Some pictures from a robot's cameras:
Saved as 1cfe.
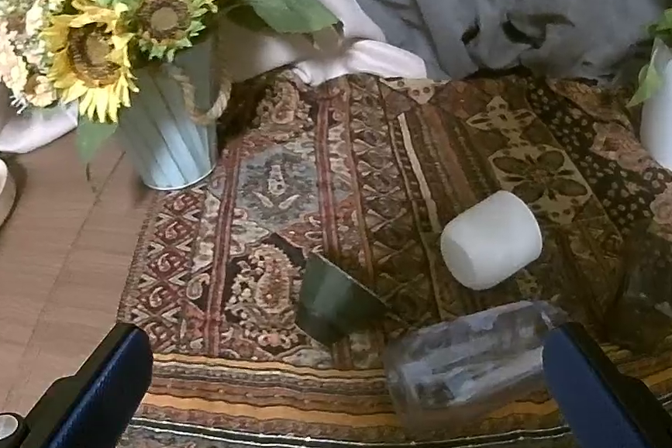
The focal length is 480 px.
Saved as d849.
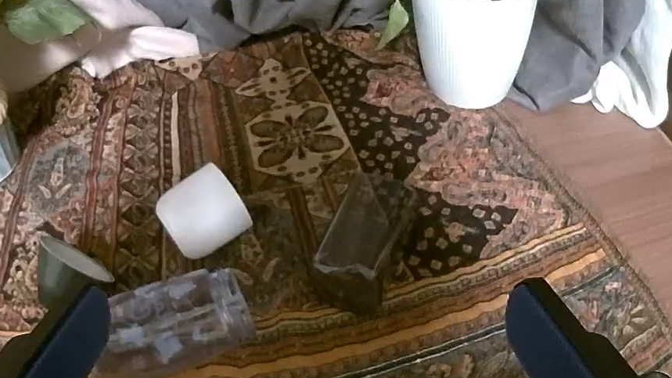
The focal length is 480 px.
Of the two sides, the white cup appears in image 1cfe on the right.
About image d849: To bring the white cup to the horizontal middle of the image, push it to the right.
